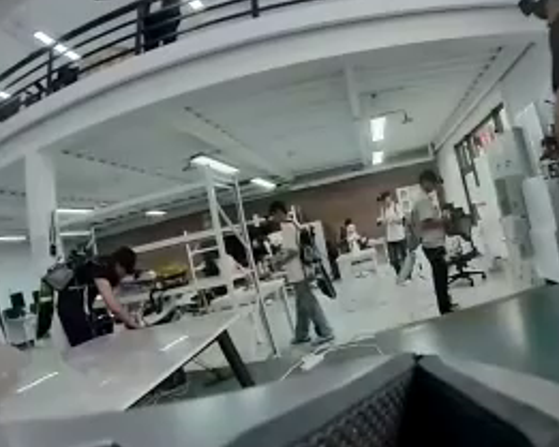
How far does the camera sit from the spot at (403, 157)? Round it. The spot at (403, 157) sits about 16 feet away.
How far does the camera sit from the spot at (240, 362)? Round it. The spot at (240, 362) sits about 4 feet away.
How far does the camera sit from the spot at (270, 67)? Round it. The spot at (270, 67) sits about 9 feet away.
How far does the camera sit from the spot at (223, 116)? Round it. The spot at (223, 116) sits about 14 feet away.
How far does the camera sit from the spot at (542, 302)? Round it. The spot at (542, 302) sits about 6 feet away.
